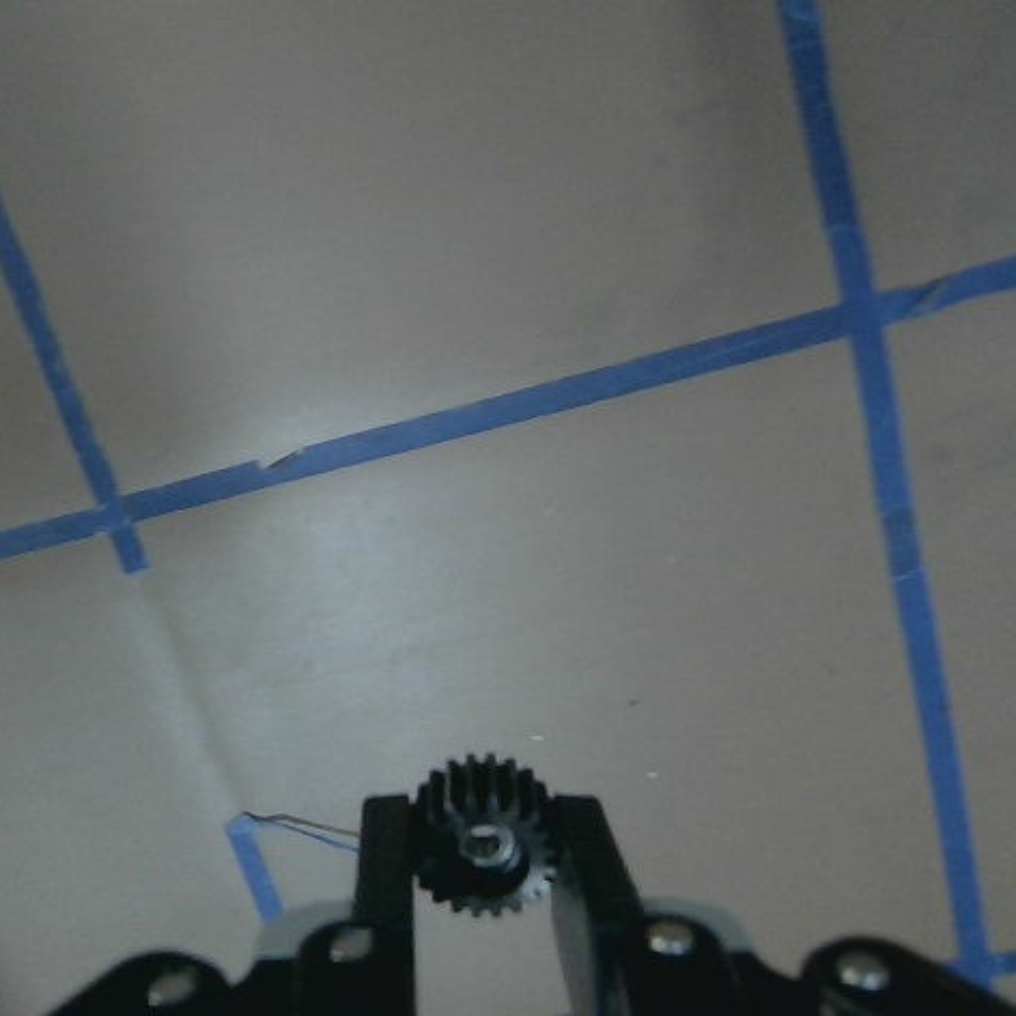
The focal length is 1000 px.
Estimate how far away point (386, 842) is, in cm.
13.7
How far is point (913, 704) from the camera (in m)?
0.330
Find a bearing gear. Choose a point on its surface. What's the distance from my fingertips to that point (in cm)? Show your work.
Where the fingertips would meet: at (480, 859), depth ≈ 16.0 cm
Bearing gear: at (485, 859), depth ≈ 13.8 cm
Ahead = object depth - fingertip depth = 13.8 - 16.0 = -2.2 cm
Right of the fingertips ≈ -0.1 cm
Down from the fingertips ≈ -0.8 cm
Distance = sqrt(ahead^2 + right^2 + down^2) = sqrt((-2.2)^2 + (-0.1)^2 + (-0.8)^2) = 2.3 cm
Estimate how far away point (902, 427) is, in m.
0.302
